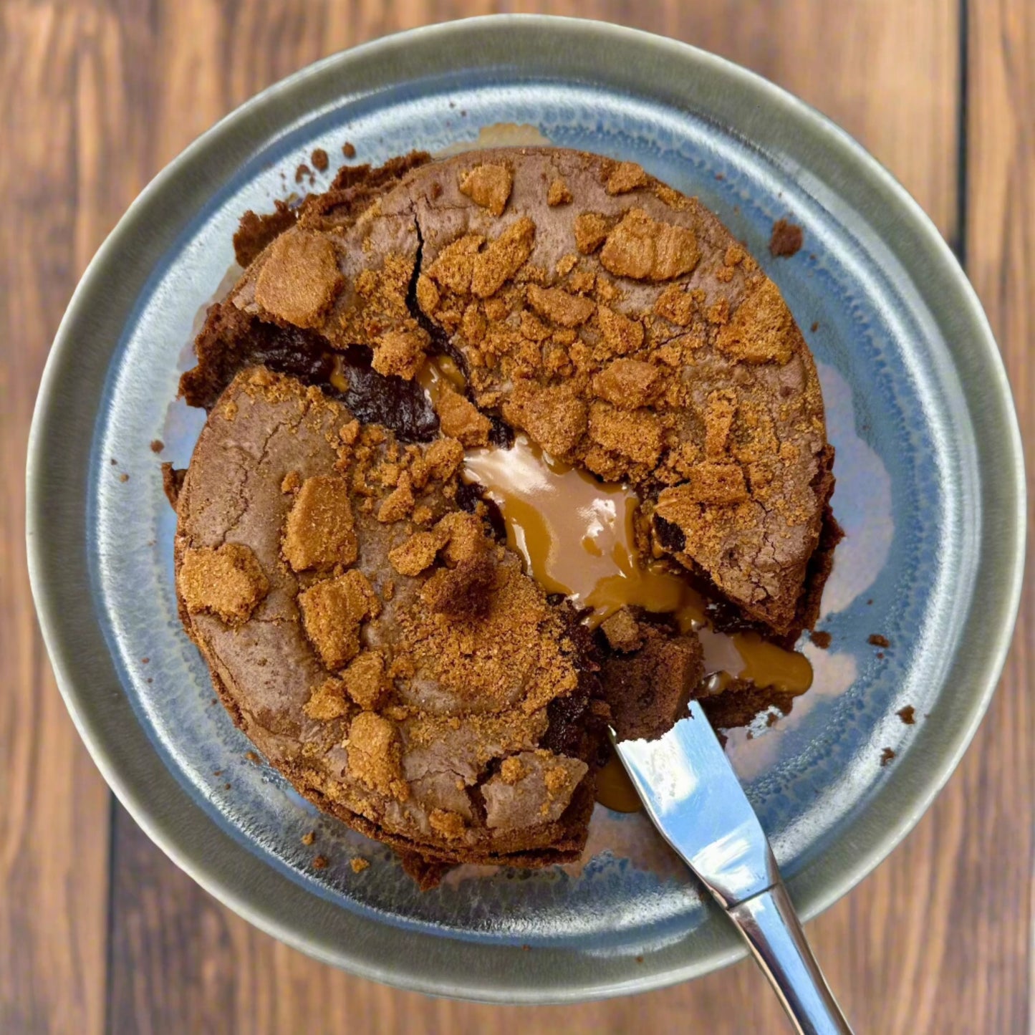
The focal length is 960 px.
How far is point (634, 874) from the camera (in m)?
0.216
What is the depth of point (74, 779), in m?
0.237
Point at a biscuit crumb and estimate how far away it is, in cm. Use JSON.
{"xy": [337, 615], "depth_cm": 17.5}
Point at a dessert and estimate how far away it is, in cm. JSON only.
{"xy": [425, 546], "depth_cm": 17.9}
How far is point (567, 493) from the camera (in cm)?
19.1
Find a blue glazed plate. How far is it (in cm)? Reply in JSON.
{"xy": [883, 503], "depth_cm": 22.0}
